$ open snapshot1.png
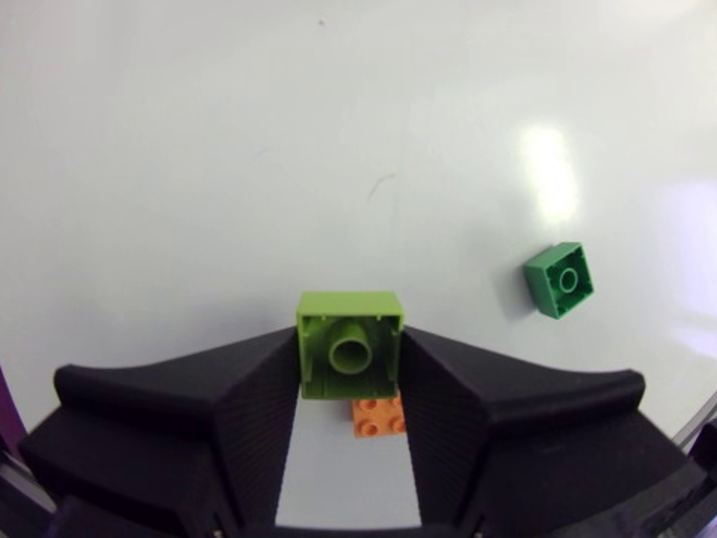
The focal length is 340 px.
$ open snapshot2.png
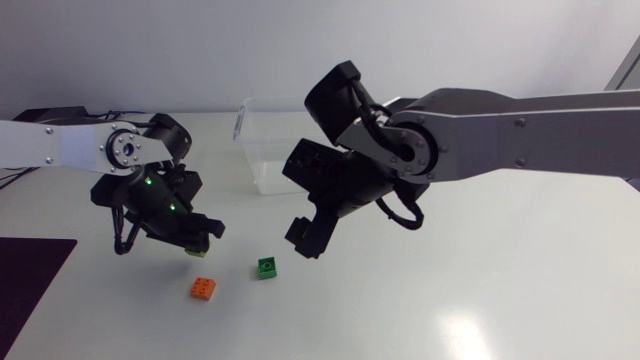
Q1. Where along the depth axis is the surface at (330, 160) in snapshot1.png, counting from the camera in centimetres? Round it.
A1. About 17 cm from the camera.

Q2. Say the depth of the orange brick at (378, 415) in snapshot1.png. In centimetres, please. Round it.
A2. Somewhere near 16 cm.

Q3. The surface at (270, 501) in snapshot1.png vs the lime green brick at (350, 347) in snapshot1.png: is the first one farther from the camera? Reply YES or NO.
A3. NO

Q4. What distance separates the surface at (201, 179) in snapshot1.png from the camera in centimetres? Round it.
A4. Somewhere near 16 cm.

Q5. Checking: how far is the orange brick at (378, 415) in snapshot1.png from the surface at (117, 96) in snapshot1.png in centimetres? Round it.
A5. Close to 24 cm.

